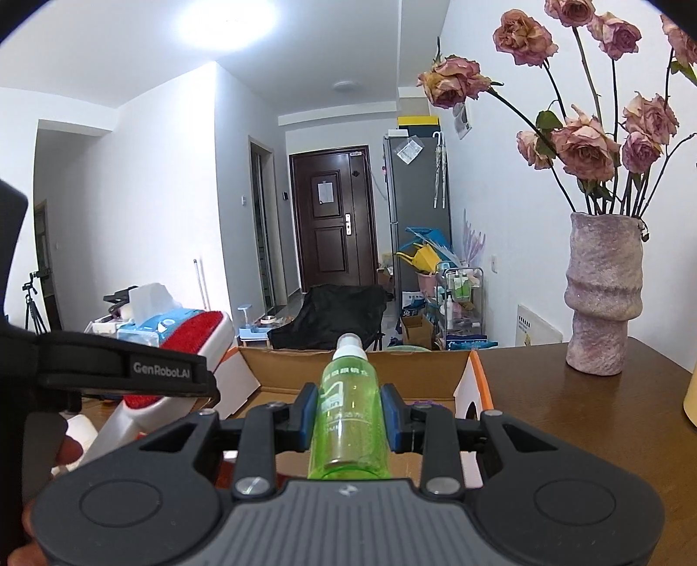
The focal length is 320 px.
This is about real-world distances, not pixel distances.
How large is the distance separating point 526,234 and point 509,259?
0.25 meters

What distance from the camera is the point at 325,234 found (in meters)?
4.66

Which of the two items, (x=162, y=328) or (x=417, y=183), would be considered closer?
(x=162, y=328)

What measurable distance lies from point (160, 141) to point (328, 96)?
223.1 cm

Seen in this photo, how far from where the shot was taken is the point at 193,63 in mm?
2056

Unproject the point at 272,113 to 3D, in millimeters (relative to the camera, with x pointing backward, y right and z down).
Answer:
(-3799, -1083, -2790)

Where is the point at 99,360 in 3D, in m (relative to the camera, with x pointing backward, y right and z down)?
(-0.091, -0.090, 0.017)

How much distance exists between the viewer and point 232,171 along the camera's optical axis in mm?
2759

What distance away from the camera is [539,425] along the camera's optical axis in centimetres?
31.7

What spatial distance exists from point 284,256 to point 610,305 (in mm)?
4124

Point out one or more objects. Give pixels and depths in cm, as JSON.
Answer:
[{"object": "green spray bottle", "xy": [346, 418], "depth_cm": 11.1}]

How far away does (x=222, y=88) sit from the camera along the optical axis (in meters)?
2.37

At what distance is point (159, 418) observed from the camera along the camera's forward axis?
16.5 centimetres

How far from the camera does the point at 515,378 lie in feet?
1.42

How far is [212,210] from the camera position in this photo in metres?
2.52

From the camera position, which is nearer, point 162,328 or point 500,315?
point 162,328

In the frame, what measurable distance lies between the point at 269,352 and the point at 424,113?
11.889 feet

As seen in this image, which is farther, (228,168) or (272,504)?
(228,168)
